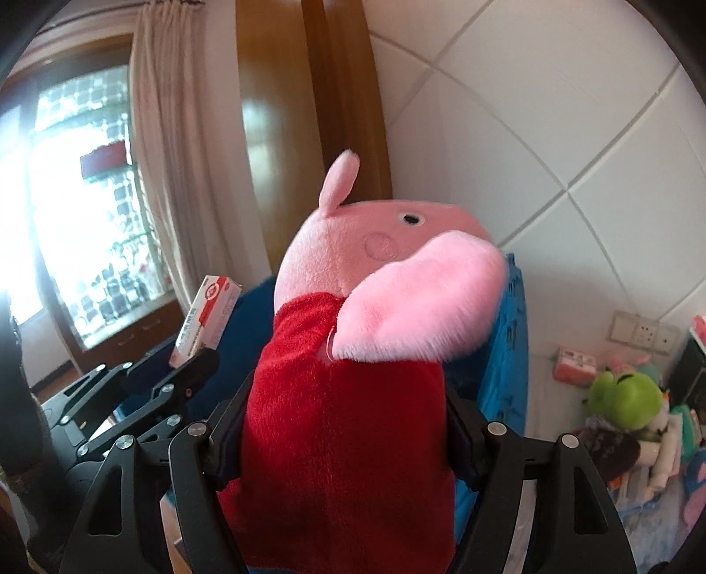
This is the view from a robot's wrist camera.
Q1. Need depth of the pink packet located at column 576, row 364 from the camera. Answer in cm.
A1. 47 cm

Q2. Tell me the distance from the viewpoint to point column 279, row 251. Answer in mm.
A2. 817 mm

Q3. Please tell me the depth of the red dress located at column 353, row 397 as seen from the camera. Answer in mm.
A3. 78 mm

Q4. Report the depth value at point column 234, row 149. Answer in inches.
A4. 39 in

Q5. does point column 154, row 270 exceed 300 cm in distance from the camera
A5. no

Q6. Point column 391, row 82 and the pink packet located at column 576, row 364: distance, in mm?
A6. 838 mm

